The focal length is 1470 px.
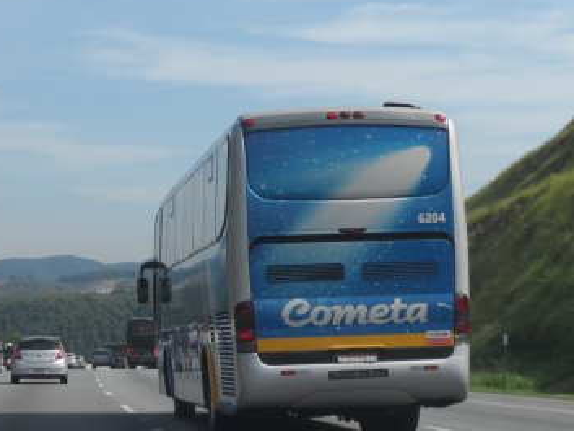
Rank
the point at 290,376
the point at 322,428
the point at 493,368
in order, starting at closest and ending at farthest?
the point at 290,376 < the point at 322,428 < the point at 493,368

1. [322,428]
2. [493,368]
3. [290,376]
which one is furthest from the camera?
[493,368]

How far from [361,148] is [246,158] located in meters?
1.32

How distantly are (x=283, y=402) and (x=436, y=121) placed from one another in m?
3.70

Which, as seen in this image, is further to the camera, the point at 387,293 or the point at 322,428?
the point at 322,428

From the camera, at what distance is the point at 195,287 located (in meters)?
20.0

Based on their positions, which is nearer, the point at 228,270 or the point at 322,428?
the point at 228,270

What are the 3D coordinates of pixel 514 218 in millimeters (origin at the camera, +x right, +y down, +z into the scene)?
(9960, 144, 64206)

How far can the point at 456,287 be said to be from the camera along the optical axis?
16.7 metres

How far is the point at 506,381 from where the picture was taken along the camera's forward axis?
41.4 meters

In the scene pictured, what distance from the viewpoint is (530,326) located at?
48.4 meters

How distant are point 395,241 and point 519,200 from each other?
167 ft

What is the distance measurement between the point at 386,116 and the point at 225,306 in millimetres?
2878

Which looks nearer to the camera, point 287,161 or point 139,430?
point 287,161

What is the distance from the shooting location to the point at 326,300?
16.4m

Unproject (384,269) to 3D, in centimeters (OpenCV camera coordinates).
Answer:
(110, 60, 1653)

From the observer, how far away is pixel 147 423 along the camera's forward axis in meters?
22.1

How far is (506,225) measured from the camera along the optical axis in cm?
6440

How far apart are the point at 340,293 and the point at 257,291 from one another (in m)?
0.93

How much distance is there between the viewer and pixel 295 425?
828 inches

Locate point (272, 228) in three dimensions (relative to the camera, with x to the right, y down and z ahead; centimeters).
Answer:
(-16, 15, 1646)

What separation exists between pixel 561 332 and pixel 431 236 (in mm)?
30081

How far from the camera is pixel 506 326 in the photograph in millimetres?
50530
